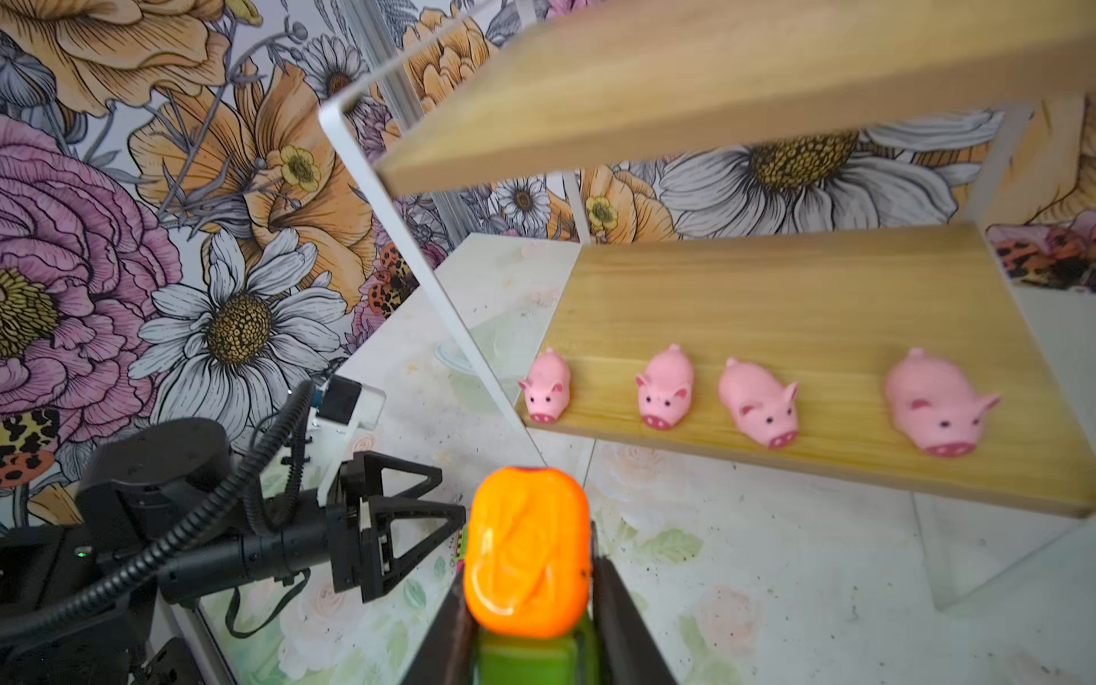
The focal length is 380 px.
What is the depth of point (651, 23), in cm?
18.1
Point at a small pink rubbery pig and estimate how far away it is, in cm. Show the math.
Location: (664, 383)
Edge pixels: (662, 351), (670, 428)
Span in pixels = sqrt((670 - 662)**2 + (428 - 351)**2) = 77 px
Real span ~ 4.5 cm
Depth = focal length * real span / span in pixels = 380 * 4.5 / 77 = 22.2 cm
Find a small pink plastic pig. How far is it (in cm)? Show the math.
Location: (938, 410)
Edge pixels: (914, 442), (956, 366)
Span in pixels = sqrt((956 - 914)**2 + (442 - 366)**2) = 87 px
Real span ~ 4.0 cm
Depth = focal length * real span / span in pixels = 380 * 4.0 / 87 = 17.5 cm
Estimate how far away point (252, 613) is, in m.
0.431
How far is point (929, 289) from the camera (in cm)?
24.7
